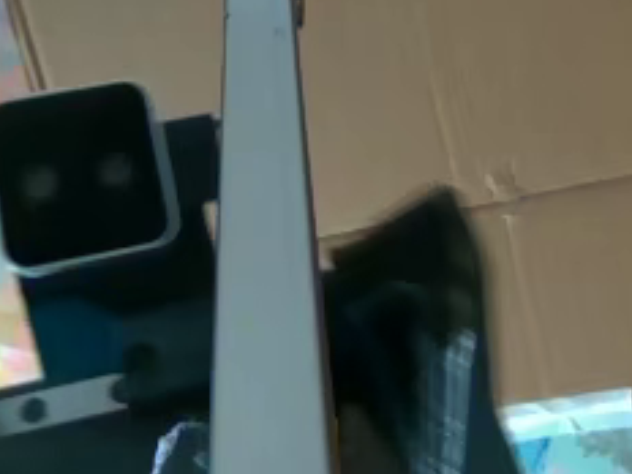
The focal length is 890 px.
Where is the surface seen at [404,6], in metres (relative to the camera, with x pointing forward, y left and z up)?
(0.811, -0.081, 0.213)

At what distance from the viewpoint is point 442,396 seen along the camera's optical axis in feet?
0.43

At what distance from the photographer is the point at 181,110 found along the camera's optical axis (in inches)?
33.72

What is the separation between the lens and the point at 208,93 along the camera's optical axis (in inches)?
33.38

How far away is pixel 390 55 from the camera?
0.83 m

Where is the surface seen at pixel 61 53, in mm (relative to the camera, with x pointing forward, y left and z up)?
(860, 257, 185)

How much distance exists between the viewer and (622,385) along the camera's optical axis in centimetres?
90.2

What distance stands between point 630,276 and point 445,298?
800mm

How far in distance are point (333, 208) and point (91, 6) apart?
311mm

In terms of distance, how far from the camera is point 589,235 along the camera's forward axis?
865mm

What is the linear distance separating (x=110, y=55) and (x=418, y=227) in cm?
78.0

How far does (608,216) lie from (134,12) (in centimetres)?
49.3

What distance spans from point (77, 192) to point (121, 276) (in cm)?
2.2

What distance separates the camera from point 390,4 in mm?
811

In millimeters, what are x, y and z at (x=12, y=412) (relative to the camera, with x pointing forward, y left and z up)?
(193, 67, -38)

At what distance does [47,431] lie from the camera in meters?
0.19

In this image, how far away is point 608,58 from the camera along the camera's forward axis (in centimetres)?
80.6
